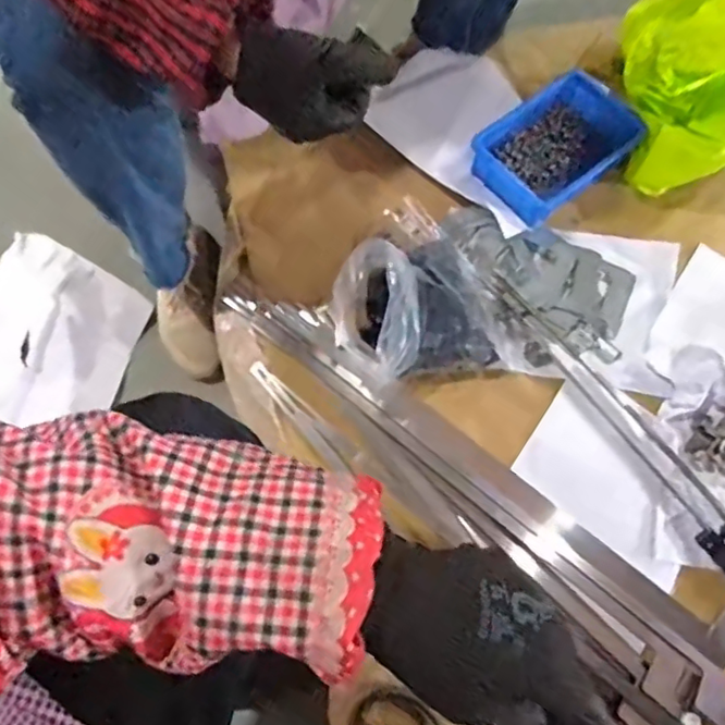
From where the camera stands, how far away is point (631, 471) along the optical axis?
708mm

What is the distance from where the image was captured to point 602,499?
701 mm

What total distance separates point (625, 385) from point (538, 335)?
4.55 inches

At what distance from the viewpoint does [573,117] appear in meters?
0.835

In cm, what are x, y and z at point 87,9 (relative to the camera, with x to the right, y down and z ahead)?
(-18.6, -23.9, 42.9)

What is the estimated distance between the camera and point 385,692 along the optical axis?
0.637m

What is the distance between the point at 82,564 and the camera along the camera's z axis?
263mm

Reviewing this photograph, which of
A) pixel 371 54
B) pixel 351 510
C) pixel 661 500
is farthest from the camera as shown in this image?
pixel 661 500

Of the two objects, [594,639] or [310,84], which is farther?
[594,639]

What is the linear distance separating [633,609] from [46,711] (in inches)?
22.42

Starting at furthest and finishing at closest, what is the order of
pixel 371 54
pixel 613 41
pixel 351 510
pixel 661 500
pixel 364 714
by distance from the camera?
pixel 613 41 → pixel 661 500 → pixel 364 714 → pixel 371 54 → pixel 351 510

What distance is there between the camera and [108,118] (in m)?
0.506

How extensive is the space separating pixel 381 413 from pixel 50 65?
1.549ft

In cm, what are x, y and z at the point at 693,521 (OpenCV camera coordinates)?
(36.3, 17.5, 69.6)

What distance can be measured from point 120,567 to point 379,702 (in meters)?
0.465

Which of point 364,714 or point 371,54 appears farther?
point 364,714

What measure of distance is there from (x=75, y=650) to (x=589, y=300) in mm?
676

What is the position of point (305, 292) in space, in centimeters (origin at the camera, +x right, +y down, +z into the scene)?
(-6.9, -8.5, 76.7)

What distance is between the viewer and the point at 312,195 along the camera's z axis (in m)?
0.830

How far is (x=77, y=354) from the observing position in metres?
0.810

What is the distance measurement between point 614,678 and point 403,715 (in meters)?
0.216

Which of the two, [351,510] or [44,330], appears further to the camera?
[44,330]

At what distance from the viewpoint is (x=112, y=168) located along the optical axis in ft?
1.810
